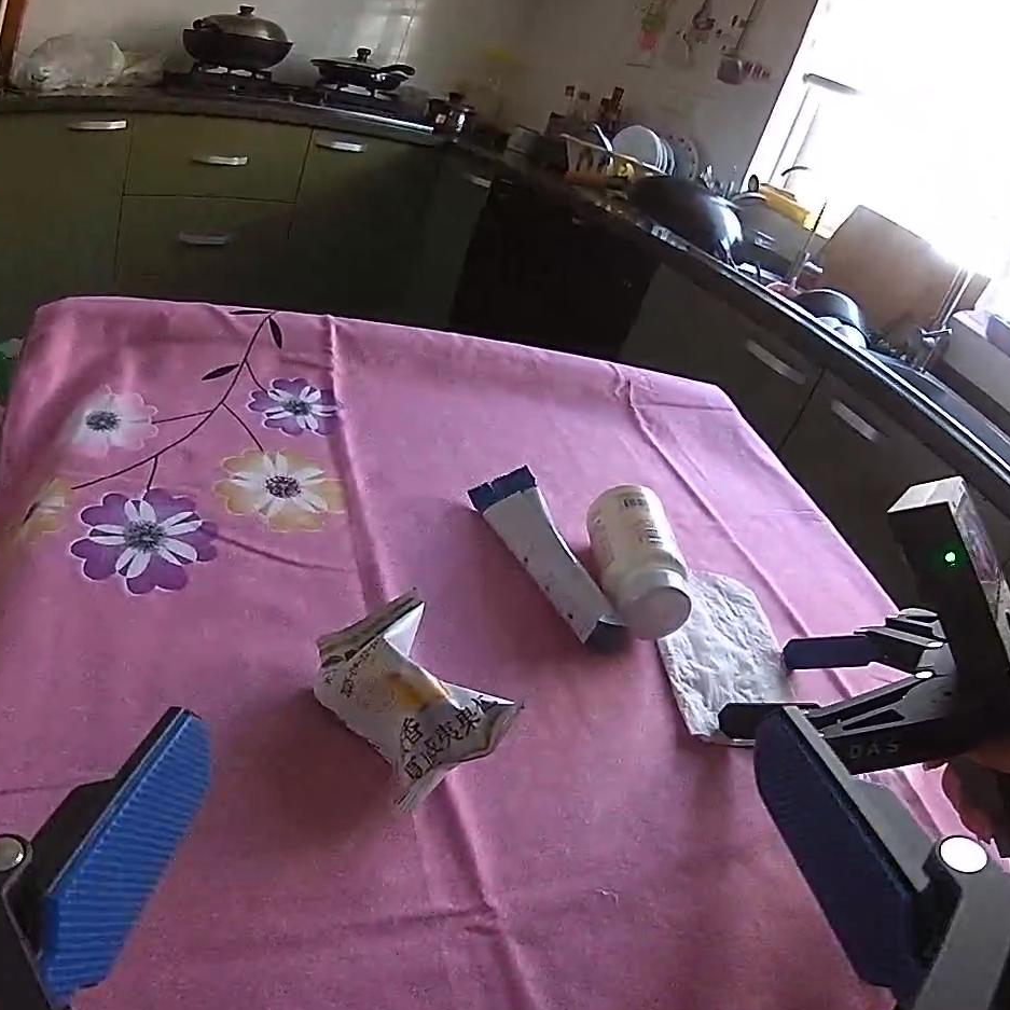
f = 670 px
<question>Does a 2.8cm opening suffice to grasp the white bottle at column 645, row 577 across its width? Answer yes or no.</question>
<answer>no</answer>
